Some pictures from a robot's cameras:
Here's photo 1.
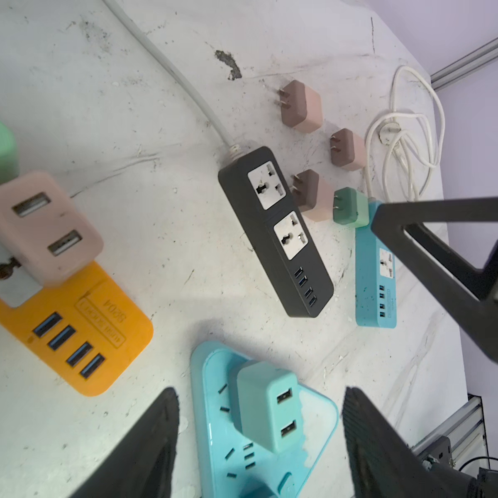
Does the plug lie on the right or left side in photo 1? Left
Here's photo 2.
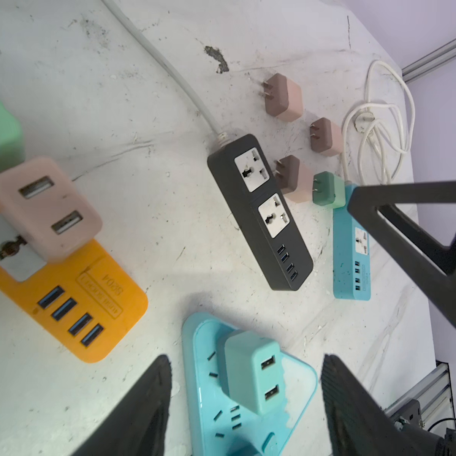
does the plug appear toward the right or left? Left
